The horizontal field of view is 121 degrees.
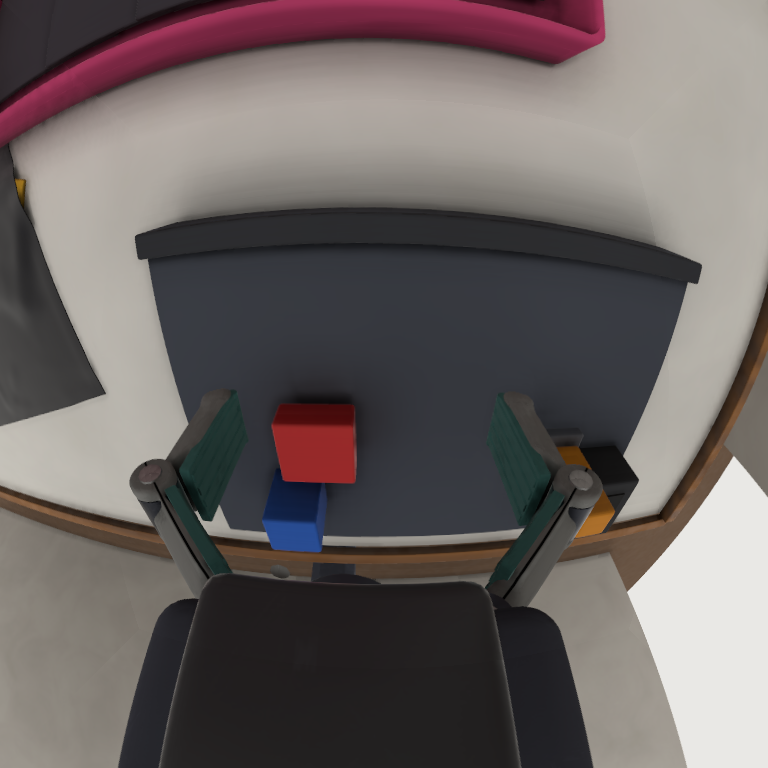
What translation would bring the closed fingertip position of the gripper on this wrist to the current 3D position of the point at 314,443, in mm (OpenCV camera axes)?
(-32, 21, 64)

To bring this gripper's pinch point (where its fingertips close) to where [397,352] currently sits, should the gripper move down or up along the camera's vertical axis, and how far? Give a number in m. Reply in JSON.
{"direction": "up", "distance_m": 0.030}

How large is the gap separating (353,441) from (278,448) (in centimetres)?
4.4

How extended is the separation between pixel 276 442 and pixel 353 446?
44 mm

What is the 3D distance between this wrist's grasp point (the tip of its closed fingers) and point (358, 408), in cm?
9.3

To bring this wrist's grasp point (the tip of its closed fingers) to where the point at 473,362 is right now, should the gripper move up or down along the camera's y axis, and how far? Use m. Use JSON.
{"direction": "up", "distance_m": 0.025}

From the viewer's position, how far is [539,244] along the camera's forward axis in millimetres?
165

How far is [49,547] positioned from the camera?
1.53 metres

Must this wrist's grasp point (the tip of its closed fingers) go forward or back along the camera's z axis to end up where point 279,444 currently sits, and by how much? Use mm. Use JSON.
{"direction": "forward", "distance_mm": 64}

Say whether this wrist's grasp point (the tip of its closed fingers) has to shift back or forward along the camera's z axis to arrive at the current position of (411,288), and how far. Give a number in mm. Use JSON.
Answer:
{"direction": "forward", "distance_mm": 53}

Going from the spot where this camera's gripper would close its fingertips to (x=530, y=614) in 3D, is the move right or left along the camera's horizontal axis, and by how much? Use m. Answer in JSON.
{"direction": "right", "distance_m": 0.031}

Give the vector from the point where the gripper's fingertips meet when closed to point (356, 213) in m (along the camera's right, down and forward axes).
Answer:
(-0.006, -0.093, 0.023)

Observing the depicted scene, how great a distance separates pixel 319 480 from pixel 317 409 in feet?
0.15

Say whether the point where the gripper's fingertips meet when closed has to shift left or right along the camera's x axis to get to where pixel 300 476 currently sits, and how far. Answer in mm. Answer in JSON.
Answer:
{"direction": "left", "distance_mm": 45}

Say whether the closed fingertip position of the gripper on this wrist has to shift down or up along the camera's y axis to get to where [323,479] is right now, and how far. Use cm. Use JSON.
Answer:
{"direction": "down", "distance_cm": 4.6}

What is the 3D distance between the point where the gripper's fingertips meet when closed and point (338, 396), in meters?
0.09

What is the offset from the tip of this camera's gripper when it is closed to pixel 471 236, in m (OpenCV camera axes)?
(0.050, -0.085, 0.029)

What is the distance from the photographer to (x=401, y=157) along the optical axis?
18.6cm

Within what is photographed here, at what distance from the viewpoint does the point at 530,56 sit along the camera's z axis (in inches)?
5.57

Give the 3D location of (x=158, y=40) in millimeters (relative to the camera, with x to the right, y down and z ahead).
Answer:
(-115, -175, 98)
